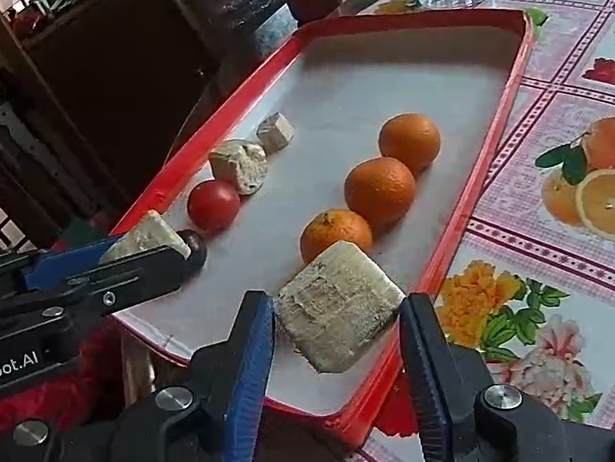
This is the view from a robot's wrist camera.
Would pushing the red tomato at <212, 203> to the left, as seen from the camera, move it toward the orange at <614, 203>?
no

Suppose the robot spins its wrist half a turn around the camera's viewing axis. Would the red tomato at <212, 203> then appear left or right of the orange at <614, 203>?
right

